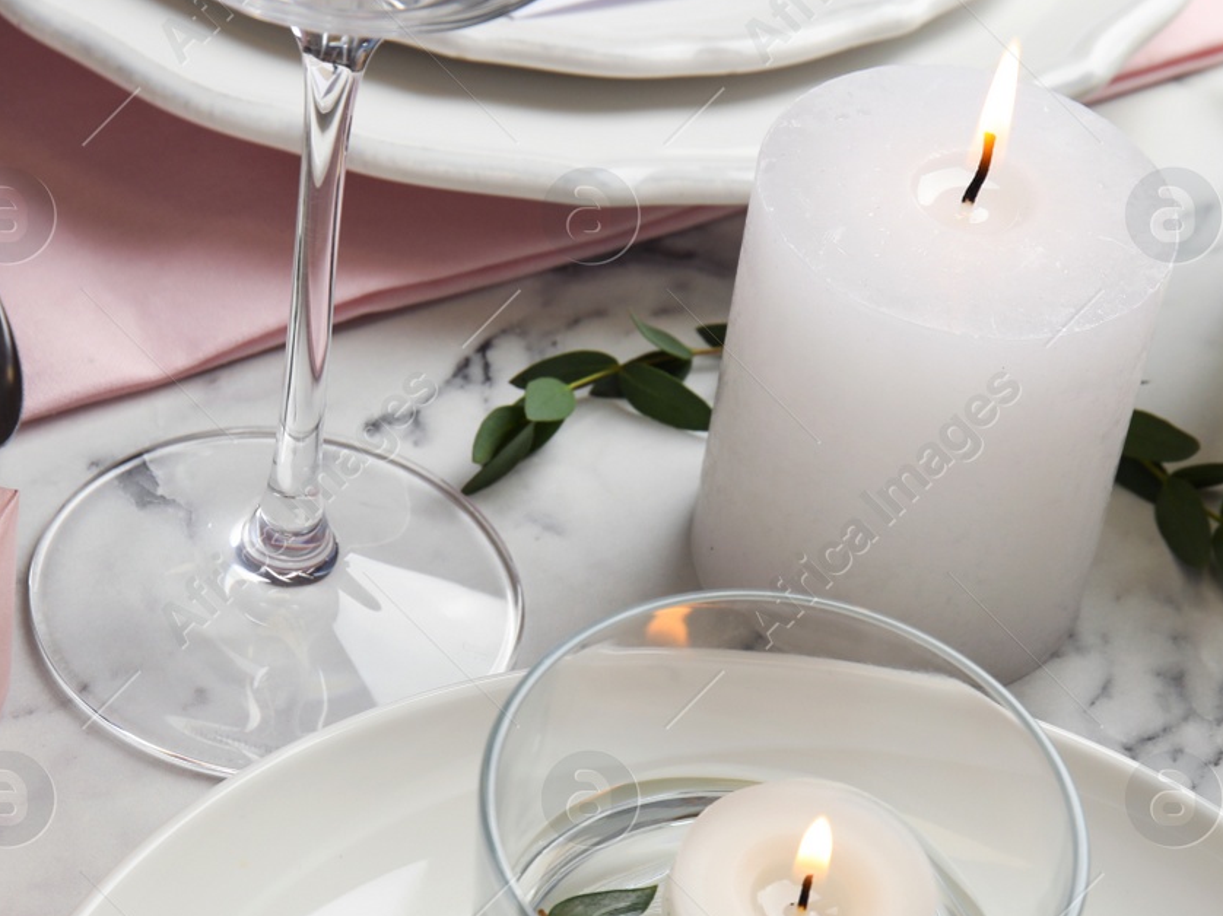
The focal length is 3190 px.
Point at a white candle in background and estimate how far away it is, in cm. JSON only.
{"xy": [930, 361], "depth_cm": 50.8}
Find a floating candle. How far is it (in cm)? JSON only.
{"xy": [819, 862], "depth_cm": 45.9}
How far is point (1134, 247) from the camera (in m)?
0.523
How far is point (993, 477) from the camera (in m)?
0.523
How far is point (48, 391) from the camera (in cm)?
56.1
